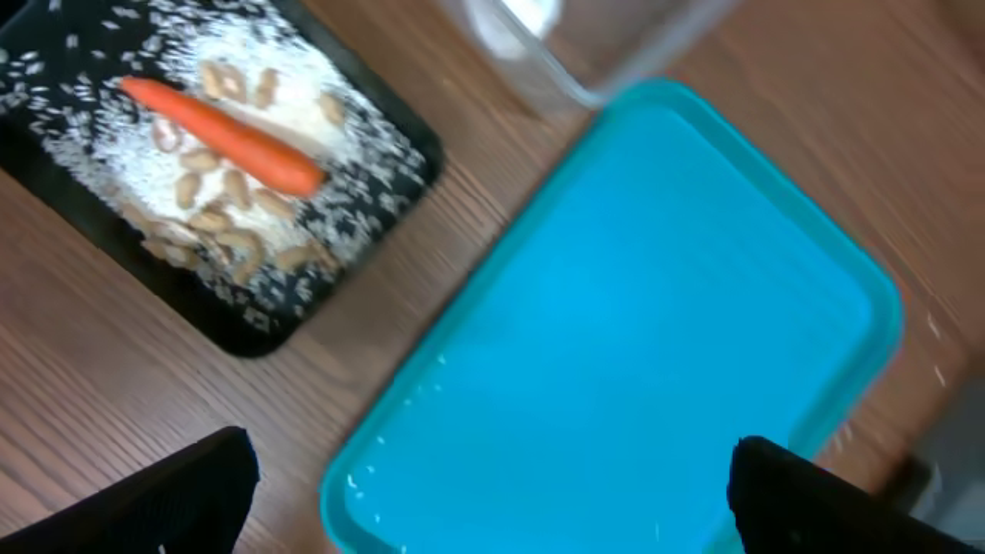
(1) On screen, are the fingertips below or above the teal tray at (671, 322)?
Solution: below
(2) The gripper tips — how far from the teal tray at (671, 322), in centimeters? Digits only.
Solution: 32.0
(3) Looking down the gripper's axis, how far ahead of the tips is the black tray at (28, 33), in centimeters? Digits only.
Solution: 26.9
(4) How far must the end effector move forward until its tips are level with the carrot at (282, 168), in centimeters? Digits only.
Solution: 23.6
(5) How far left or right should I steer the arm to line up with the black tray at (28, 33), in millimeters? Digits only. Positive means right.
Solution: -286
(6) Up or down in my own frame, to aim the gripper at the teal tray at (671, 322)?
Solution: down
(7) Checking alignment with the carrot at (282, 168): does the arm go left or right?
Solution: left
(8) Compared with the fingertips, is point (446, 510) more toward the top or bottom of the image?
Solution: bottom
